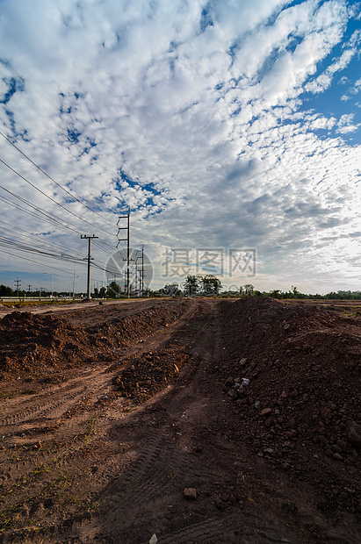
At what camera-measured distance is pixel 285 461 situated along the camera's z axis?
329 cm

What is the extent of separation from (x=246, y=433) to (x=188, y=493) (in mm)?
1619

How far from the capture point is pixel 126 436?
391 centimetres

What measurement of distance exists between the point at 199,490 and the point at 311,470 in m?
1.47

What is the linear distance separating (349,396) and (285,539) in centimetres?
220

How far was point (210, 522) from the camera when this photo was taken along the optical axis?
2477 millimetres

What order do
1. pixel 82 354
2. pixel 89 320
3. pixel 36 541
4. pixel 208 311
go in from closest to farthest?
pixel 36 541 → pixel 82 354 → pixel 89 320 → pixel 208 311

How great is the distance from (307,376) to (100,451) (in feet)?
12.0

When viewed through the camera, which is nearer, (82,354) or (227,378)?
(227,378)

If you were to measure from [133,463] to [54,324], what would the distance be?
21.9 feet

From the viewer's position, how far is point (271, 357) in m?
5.92

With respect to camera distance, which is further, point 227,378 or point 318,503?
point 227,378

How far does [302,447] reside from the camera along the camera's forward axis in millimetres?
3441

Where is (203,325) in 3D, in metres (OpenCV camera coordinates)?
(1.44, 3.34, 15.30)

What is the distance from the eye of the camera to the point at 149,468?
321cm

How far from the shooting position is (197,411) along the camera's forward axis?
484cm

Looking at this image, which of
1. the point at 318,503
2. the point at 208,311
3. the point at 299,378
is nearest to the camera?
the point at 318,503

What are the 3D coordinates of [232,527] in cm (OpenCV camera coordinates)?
(52, 257, 244)

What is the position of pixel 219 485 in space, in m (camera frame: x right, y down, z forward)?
(0.47, 2.60, 2.96)

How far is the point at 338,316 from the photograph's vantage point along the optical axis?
8258 millimetres

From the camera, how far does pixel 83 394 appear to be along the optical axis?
5461 millimetres

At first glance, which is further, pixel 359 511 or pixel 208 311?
pixel 208 311

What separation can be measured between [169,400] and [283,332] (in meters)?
3.61
